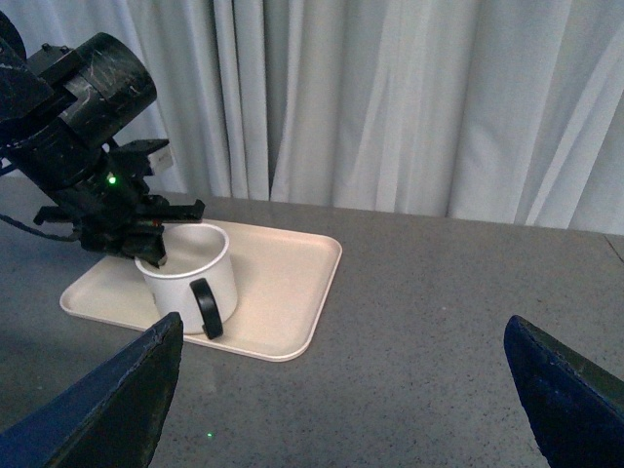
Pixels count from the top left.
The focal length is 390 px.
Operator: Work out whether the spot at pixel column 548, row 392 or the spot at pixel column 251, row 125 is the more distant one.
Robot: The farther one is the spot at pixel column 251, row 125.
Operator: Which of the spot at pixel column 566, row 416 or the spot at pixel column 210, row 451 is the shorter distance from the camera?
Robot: That's the spot at pixel column 566, row 416.
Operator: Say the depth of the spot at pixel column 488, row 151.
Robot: Depth: 54.3 cm.
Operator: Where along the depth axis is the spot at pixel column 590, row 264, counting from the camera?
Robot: It's 52.1 cm away.
